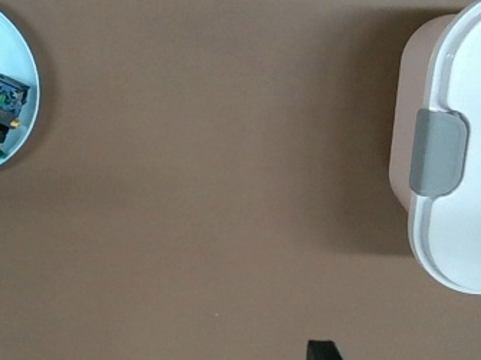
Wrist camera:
is the robot hand on the right or left of the blue-green switch at pixel (x=0, y=112) in this shot?
right
Should the gripper go up or down in the frame to retreat from the blue-green switch at pixel (x=0, y=112)?
down
